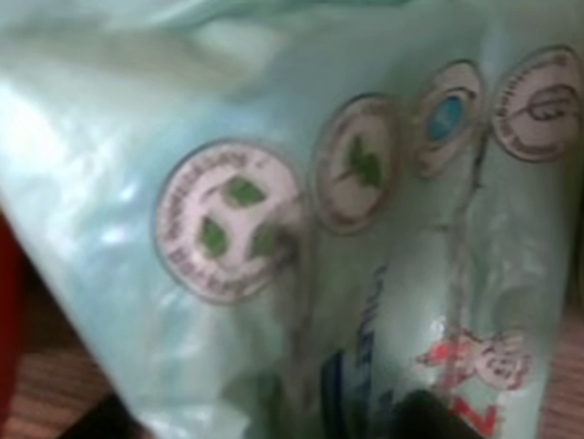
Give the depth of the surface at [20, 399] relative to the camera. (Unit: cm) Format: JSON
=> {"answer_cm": 11.8}
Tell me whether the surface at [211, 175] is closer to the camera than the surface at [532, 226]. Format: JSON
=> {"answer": true}
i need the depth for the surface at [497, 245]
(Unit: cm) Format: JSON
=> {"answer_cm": 9.6}
